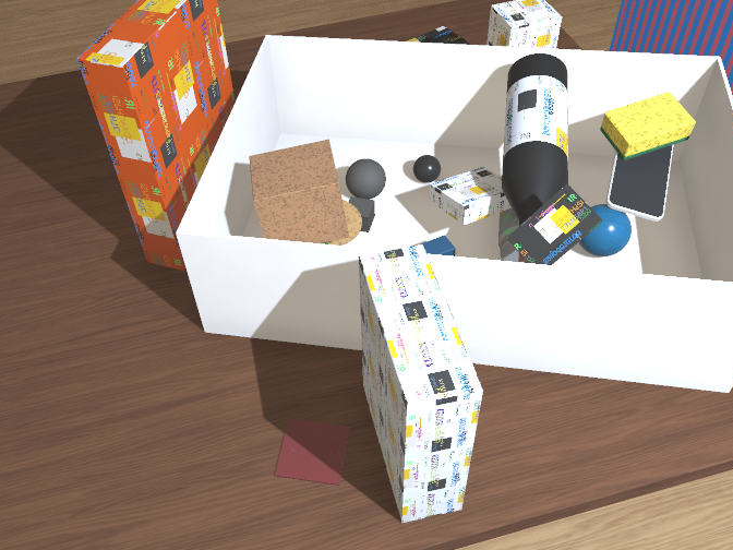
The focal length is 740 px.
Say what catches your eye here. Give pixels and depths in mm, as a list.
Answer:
- tile (313, 452): 779 mm
- box (299, 194): 831 mm
- phone (640, 183): 938 mm
- card (554, 228): 795 mm

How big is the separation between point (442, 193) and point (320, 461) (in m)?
0.365

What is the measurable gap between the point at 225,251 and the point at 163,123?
7.01 inches

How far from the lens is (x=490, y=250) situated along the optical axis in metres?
0.972

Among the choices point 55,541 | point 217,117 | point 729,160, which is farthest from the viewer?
point 217,117

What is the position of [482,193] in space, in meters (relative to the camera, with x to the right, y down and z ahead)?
(0.143, -0.100, 0.917)

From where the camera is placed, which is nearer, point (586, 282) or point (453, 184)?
point (586, 282)

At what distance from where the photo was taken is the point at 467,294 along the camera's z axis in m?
0.769

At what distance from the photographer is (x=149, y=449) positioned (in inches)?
30.95

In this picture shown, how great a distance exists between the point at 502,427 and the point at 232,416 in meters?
0.295

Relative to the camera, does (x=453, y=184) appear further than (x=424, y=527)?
Yes

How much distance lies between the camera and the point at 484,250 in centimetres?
97.2

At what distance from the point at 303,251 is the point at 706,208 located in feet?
1.733

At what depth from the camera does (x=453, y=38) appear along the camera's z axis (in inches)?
50.26

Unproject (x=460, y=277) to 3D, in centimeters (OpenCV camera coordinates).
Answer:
(9.5, 0.3, 75.2)

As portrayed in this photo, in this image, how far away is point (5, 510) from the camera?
2.430ft

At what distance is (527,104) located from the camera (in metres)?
0.905

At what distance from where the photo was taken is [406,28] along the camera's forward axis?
4.456 ft
